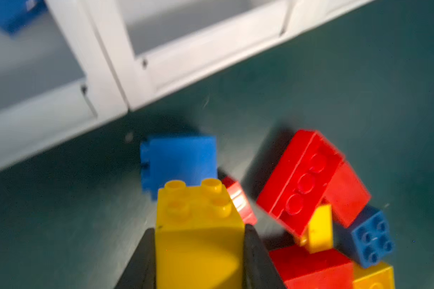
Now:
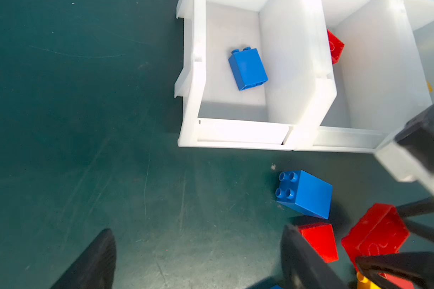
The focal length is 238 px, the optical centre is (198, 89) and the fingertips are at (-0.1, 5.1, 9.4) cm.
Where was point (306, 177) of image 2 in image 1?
[162, 150]
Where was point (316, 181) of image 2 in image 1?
[182, 145]
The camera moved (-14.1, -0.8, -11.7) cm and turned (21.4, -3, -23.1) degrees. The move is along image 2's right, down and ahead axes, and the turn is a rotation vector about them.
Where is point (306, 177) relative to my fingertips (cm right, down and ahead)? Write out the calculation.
Same point in image 1: (162, 150)
Lens distortion: small
Without the rotation = (162, 150) rotated by (-21.4, 3, 23.1) degrees = (125, 235)
Parallax in x = 125 - 306 = -181 px
Pixels from centre = 125 - 198 = -73 px
Depth = (focal length * move right - pixels from centre * move ahead) / parallax = (238 * (-14.1) - (-73) * (-11.7)) / (-181) = (-3355.8 - 854.1) / (-181) = -4209.9 / (-181) = 23.3 cm
Right of the camera ≈ 10.6 cm
Down from the camera ≈ 8.0 cm
Offset = (right, down, depth) - fingertips = (10.6, 8.0, 23.3) - (-0.1, 5.1, 9.4) = (10.7, 2.9, 13.9) cm
Would closing now pinch that exact spot? no
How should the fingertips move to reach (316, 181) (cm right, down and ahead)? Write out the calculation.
Same point in image 1: (182, 145)
Lens distortion: small
Without the rotation = (182, 145) rotated by (-21.4, 3, 23.1) degrees = (149, 239)
Parallax in x = 149 - 316 = -167 px
Pixels from centre = 149 - 198 = -49 px
Depth = (focal length * move right - pixels from centre * move ahead) / parallax = (238 * (-14.1) - (-49) * (-11.7)) / (-167) = (-3355.8 - 573.3) / (-167) = -3929.1 / (-167) = 23.5 cm
Right of the camera ≈ 11.7 cm
Down from the camera ≈ 8.4 cm
Offset = (right, down, depth) - fingertips = (11.7, 8.4, 23.5) - (-0.1, 5.1, 9.4) = (11.8, 3.3, 14.1) cm
Would closing now pinch that exact spot? no
